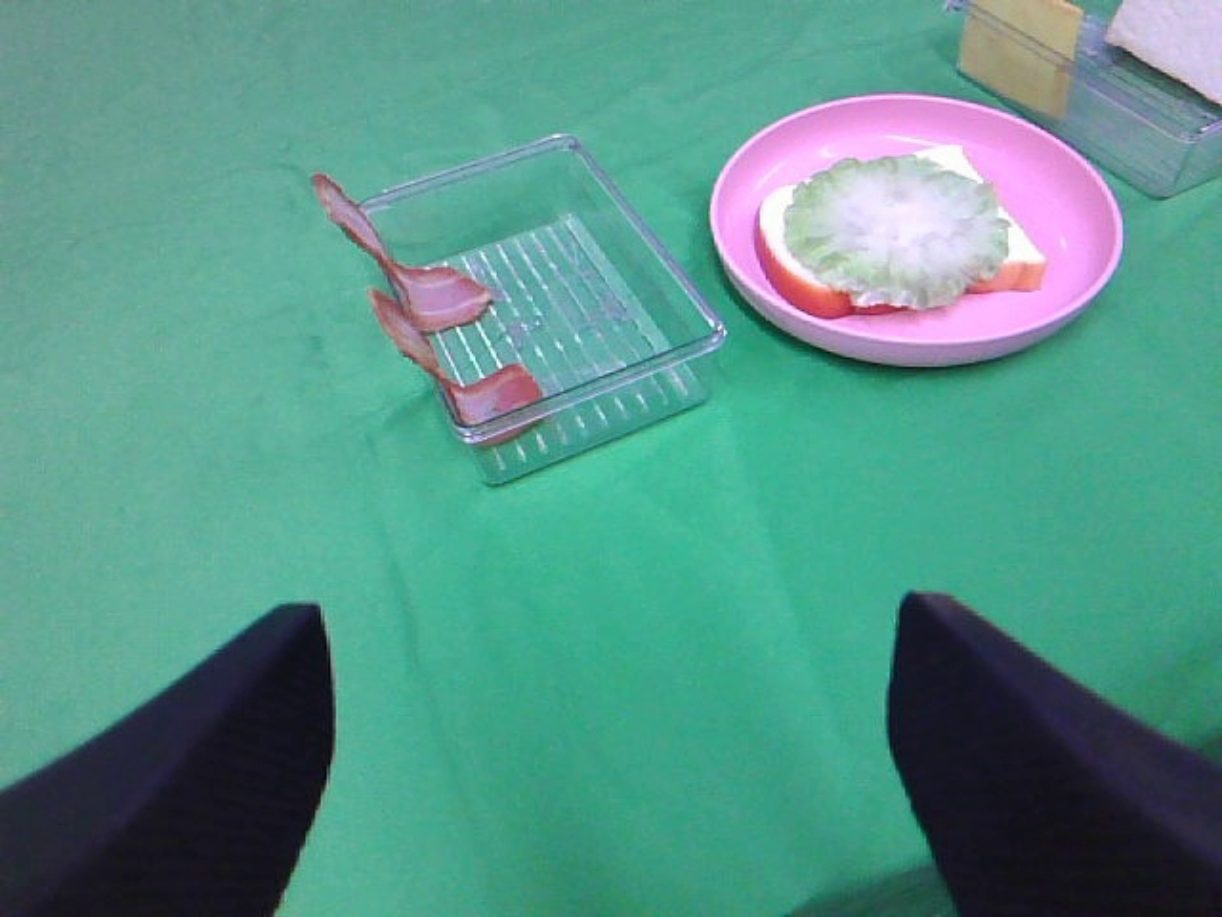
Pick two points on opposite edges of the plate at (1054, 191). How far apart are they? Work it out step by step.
Real size ≈ 20.6 cm
Opposite edges: (713, 230), (1121, 230)
Size in pixels = 1121 − 713 = 408 px
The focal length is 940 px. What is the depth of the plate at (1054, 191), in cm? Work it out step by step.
Distance from the camera = focal length × real size / size in pixels = 940 × 20.6 / 408 = 47.5 cm
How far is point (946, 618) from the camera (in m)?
0.108
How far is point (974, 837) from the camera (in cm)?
9.9
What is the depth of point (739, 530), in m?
0.419
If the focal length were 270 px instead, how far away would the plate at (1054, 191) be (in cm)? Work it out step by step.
Distance from the camera = focal length × real size / size in pixels = 270 × 20.6 / 408 = 13.6 cm
